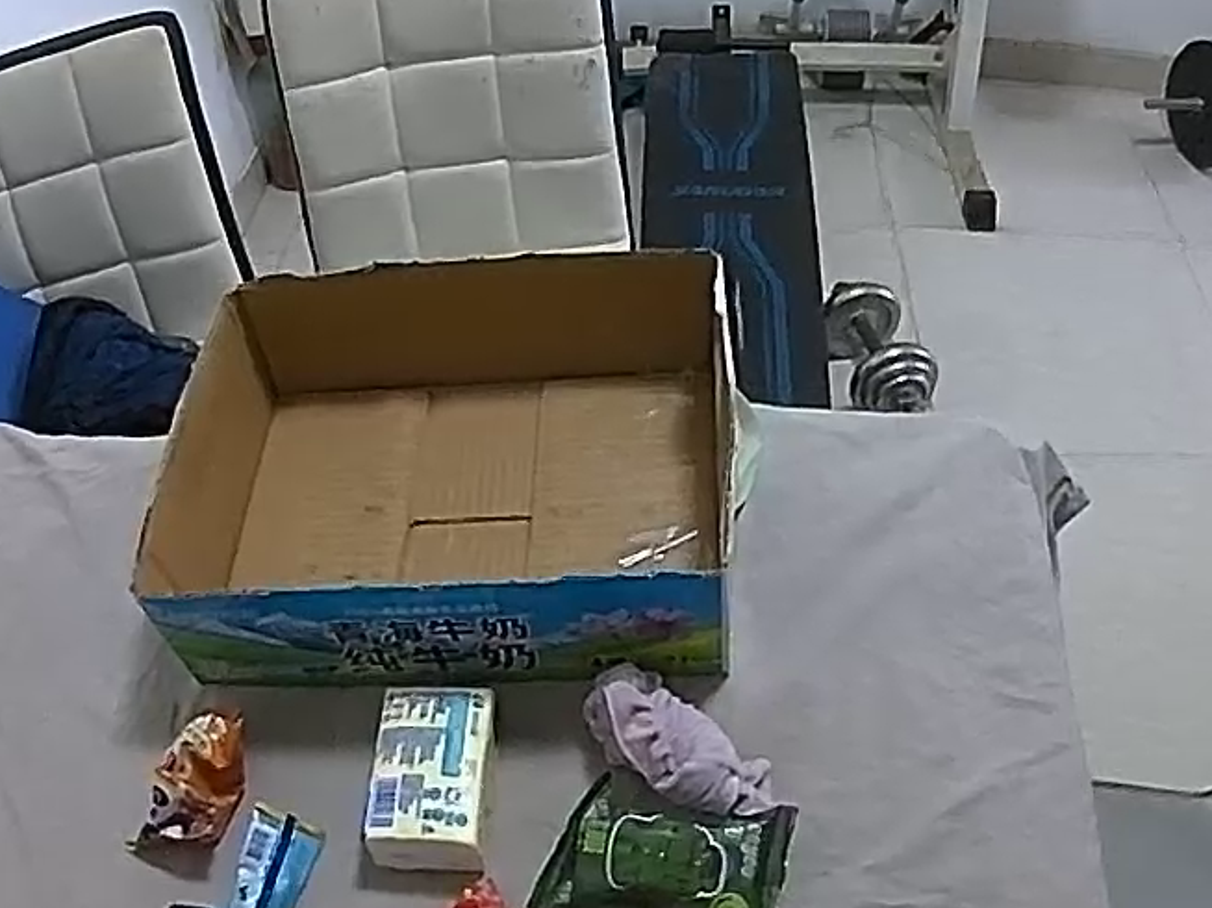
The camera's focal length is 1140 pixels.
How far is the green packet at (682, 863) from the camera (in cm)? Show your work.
Actual span: about 11.4 cm
Endpoints: (563, 832), (778, 889)
Span in the image = sqrt((778 - 563)^2 + (889 - 832)^2) = 222 px
Depth = focal length * actual span / span in the image = 1140 * 11.4 / 222 = 58.5 cm
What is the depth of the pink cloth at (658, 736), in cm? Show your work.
Actual span: about 10.9 cm
Endpoints: (593, 687), (755, 808)
Span in the image = sqrt((755 - 593)^2 + (808 - 687)^2) = 202 px
Depth = focal length * actual span / span in the image = 1140 * 10.9 / 202 = 61.5 cm
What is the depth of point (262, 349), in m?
0.747
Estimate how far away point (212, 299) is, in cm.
125.3
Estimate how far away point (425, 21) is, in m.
1.123
